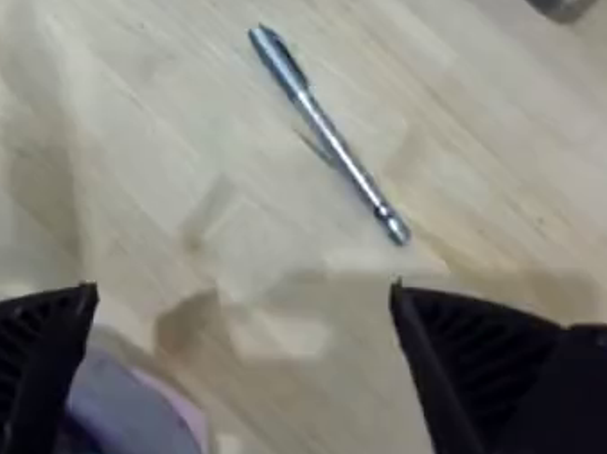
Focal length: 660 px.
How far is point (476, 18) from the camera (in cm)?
36.2
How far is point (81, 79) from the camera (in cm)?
37.8
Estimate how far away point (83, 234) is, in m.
0.37
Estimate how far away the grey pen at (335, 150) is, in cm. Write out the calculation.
Physical size ≈ 14.4 cm
Endpoints: (254, 27), (399, 245)
Size in pixels = sqrt((399 - 254)^2 + (245 - 27)^2) = 262 px
Depth = focal length * physical size / size in pixels = 660 * 14.4 / 262 = 36.3 cm
